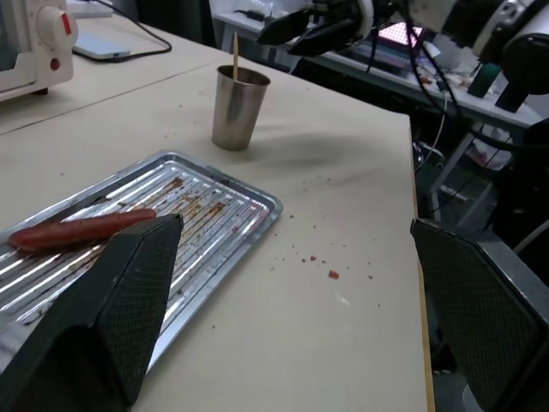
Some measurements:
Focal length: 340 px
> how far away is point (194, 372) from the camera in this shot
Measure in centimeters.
18.6 cm.
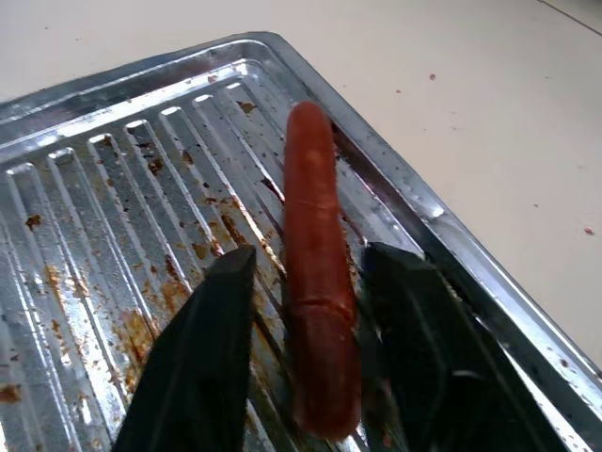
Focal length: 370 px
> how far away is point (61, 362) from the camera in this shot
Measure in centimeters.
9.6 cm.
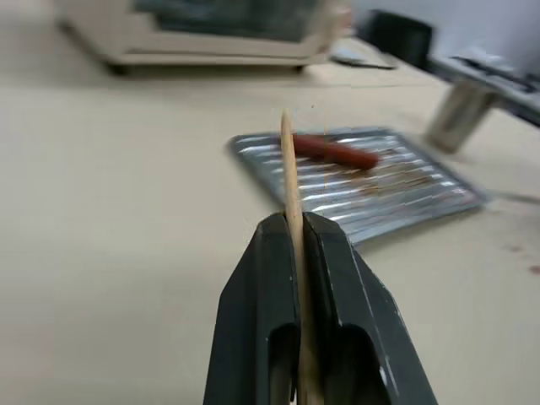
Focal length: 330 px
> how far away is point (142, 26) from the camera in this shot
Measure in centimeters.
30.5 cm.
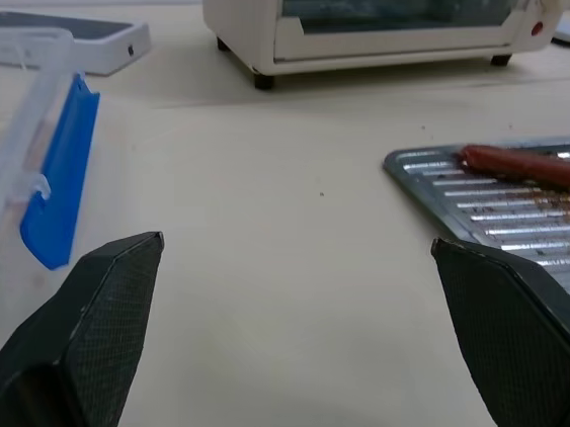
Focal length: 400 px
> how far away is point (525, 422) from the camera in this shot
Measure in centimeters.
6.6 cm.
